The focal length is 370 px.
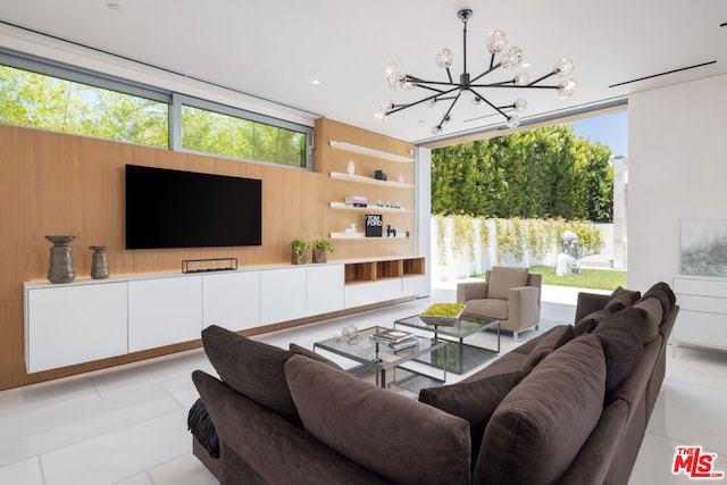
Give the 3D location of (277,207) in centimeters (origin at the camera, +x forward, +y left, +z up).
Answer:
(475, 109, 45)

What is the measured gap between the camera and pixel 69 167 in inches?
127

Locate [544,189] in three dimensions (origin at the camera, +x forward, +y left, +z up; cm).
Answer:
(1016, -492, 145)

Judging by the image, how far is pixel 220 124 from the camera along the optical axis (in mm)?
4398

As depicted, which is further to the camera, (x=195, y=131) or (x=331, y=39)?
(x=195, y=131)

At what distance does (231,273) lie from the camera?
388cm

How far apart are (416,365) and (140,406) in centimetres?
223

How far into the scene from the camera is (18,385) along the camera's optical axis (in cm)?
301

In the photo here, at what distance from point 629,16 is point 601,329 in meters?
2.48

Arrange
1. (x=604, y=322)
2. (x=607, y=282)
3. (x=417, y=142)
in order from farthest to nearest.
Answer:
(x=607, y=282) > (x=417, y=142) > (x=604, y=322)

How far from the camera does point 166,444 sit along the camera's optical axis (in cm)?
221

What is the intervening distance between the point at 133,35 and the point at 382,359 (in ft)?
10.6

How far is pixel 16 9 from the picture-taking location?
2699 millimetres

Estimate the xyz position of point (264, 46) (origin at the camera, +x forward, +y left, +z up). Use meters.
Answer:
(3.22, 0.86, 1.69)

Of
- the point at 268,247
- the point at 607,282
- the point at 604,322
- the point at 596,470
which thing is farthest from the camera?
the point at 607,282

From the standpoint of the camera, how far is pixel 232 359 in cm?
136

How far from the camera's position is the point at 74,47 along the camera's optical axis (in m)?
3.19

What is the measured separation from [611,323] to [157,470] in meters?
2.36

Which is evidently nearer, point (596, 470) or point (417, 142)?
point (596, 470)

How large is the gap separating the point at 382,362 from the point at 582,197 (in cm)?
931

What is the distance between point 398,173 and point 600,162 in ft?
21.4

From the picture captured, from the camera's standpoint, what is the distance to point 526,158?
10.6 metres

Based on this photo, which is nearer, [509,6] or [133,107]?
[509,6]
